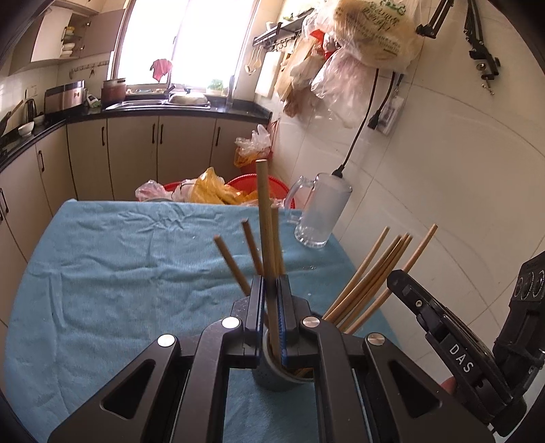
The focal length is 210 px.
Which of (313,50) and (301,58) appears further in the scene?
(301,58)

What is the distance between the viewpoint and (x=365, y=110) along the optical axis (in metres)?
0.50

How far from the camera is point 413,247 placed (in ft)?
1.33

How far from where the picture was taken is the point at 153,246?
340mm

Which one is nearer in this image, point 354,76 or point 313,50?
point 354,76

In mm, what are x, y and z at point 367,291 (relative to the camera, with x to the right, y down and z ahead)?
(94, 63, 182)

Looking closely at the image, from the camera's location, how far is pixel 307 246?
0.46m

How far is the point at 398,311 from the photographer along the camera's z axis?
427mm

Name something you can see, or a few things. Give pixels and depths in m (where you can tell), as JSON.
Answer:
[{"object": "gray cup", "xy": [272, 378], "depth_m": 0.178}, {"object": "glass mug", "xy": [324, 212]}]

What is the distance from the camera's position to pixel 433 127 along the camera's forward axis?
32.8cm

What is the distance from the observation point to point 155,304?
260 mm

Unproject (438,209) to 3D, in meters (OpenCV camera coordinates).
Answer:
(0.362, -0.038, 0.344)

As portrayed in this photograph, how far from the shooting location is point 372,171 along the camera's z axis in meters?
0.53

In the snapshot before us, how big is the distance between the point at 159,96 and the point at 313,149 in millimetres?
1368

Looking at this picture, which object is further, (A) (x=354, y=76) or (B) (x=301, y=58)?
(B) (x=301, y=58)

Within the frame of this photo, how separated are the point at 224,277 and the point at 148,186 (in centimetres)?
61.4

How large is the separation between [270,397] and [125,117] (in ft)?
4.75

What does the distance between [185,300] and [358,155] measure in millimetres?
591
